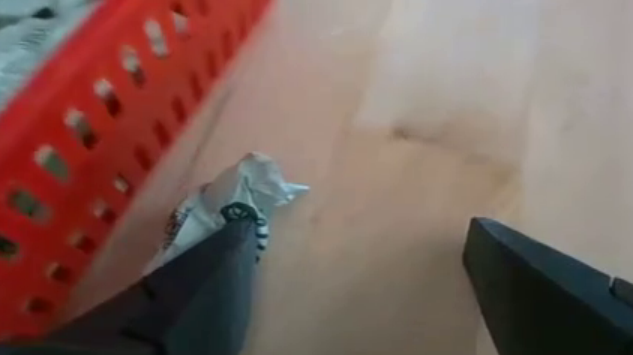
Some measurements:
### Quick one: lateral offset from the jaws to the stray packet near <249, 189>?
Best guess: 2.9 cm to the left.

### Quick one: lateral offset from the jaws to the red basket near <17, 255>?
Best guess: 6.9 cm to the left.

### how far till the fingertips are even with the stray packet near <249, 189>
Estimated 0.9 cm.

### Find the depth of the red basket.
The camera is 9.1 cm from the red basket.

